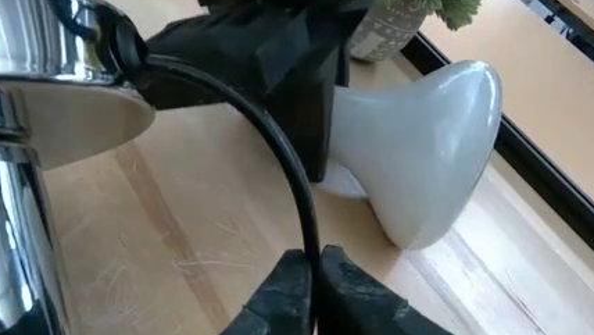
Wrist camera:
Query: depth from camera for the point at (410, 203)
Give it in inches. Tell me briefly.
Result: The camera is 8.3 inches from the point at (410, 203).
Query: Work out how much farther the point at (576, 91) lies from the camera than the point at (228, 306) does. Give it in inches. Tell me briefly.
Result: The point at (576, 91) sits 22.5 inches further back.
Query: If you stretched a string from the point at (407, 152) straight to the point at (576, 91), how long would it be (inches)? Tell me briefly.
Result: Approximately 26.0 inches.
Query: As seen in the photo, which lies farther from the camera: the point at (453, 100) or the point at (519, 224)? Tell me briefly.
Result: The farther one is the point at (519, 224).
